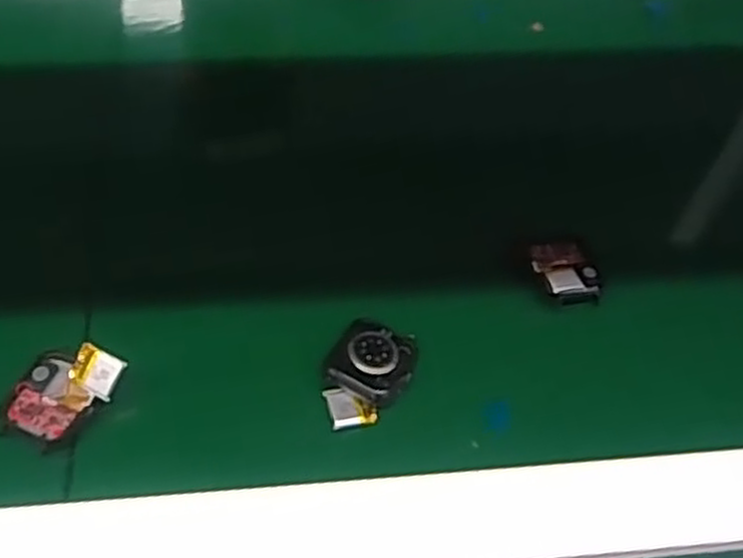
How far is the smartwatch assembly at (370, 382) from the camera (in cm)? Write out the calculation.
Opposite edges: (368, 320), (368, 426)
True size: about 5.1 cm
Size in the image = 426 - 320 = 106 px
Focal length: about 770 px
Distance = focal length * true size / size in the image = 770 * 5.1 / 106 = 37.0 cm
